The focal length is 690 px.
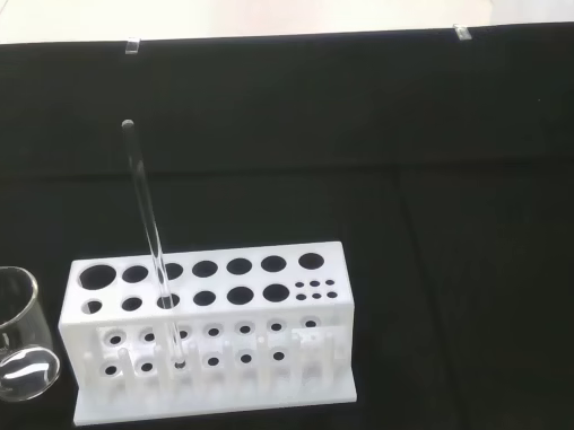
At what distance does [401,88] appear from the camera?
0.949m

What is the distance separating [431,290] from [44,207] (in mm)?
428

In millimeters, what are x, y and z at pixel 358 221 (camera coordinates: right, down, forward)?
(78, 7, 745)

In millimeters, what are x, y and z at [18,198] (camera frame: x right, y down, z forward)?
(-303, -19, 781)

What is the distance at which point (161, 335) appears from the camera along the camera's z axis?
0.547 m

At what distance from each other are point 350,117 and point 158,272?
445 mm

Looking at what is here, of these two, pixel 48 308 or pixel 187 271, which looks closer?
pixel 187 271

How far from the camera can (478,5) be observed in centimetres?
221.9

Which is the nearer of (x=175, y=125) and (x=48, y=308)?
(x=48, y=308)

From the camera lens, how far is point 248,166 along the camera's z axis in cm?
82.2

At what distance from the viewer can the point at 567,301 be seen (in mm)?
658

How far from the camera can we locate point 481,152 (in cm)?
83.6

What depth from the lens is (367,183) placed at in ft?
2.605

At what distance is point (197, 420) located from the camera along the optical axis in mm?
565

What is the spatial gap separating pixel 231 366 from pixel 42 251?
260mm

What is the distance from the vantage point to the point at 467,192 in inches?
30.72

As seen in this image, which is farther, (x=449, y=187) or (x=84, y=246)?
(x=449, y=187)

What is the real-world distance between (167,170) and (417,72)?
395 millimetres

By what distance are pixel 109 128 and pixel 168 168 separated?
122mm

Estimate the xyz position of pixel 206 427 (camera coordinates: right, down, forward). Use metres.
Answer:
(-0.065, 0.171, 0.560)

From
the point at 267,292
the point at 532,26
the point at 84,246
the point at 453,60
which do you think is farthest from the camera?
the point at 532,26

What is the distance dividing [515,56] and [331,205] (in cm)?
43.4

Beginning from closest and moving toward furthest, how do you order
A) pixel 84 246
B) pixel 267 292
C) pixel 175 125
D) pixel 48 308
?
1. pixel 267 292
2. pixel 48 308
3. pixel 84 246
4. pixel 175 125
